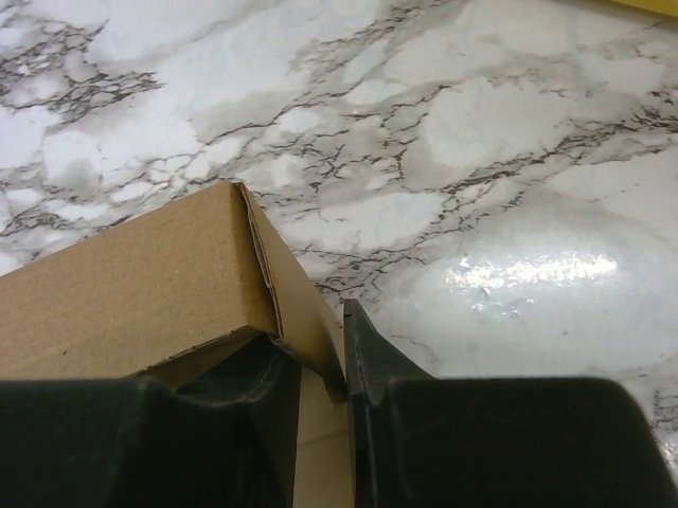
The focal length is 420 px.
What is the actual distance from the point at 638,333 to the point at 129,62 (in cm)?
28.4

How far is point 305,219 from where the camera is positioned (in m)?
0.199

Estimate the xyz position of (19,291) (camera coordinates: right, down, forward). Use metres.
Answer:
(-0.093, 0.010, 0.119)

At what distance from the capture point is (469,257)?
183 millimetres

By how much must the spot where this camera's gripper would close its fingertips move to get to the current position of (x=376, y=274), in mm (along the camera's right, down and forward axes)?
(22, -11, 40)

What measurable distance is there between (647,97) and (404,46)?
11.1 centimetres

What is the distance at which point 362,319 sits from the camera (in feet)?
0.409

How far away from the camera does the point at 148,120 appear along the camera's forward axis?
0.222 metres

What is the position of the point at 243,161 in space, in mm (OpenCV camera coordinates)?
(-50, -48, 209)

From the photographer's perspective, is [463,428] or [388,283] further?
[388,283]

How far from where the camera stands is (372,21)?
20.8 centimetres

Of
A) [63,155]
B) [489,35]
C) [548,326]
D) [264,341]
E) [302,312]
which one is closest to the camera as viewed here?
[264,341]

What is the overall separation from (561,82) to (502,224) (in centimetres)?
7.2

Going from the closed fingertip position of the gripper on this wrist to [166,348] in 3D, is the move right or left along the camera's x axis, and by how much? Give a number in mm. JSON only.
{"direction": "left", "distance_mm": 36}

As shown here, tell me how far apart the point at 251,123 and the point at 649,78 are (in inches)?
7.27

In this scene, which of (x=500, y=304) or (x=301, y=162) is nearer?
(x=500, y=304)

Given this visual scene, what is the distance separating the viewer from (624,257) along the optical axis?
0.172 metres

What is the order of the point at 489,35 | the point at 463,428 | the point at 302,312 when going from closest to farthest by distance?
the point at 463,428
the point at 302,312
the point at 489,35

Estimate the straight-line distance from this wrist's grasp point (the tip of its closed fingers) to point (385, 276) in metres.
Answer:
0.048

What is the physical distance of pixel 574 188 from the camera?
0.180 metres

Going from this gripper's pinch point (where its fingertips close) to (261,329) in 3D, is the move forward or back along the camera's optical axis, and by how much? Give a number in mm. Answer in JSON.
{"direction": "back", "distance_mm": 50}

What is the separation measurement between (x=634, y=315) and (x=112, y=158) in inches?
10.28

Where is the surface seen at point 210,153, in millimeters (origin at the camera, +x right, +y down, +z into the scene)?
(-67, -52, 213)

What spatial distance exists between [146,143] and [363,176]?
0.390 ft

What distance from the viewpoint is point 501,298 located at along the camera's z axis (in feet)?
0.586

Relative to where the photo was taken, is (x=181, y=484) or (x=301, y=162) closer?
(x=181, y=484)

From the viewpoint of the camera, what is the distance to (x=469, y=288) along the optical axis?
18.1 centimetres
